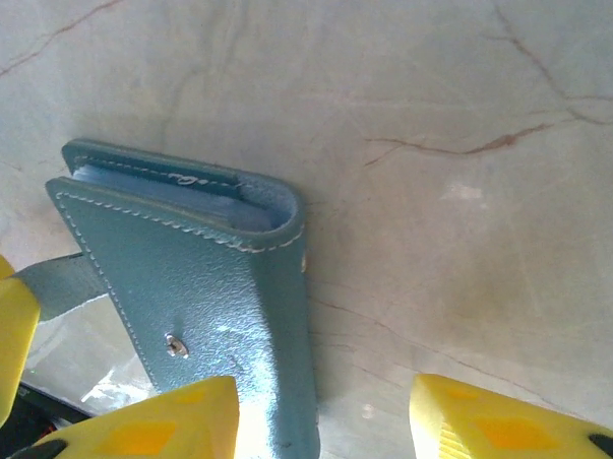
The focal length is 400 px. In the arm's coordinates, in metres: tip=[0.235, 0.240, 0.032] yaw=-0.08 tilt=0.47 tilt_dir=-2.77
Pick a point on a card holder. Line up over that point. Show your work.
Card holder: pixel (206, 291)
Going straight down, the gripper lands at: (357, 325)
Gap right in the picture ≈ -0.032 m
Gap up in the picture ≈ 0.018 m
Picture right, in the arm's axes = (cos(yaw), sin(yaw)) = (cos(-0.08), sin(-0.08)) = (0.997, -0.080)
Picture up, in the arm's axes = (-sin(yaw), cos(yaw)) = (0.080, 0.997)
Move = gap right × picture right + gap up × picture up = -0.032 × (0.997, -0.080) + 0.018 × (0.080, 0.997) = (-0.030, 0.021) m
Goal = tip + move = (0.235, 0.240) + (-0.030, 0.021) = (0.205, 0.261) m
Length of the move = √((-0.030)² + 0.021²) = 0.037 m
Lined up before moving (within 0.02 m)? 0.037 ≥ 0.02, so no
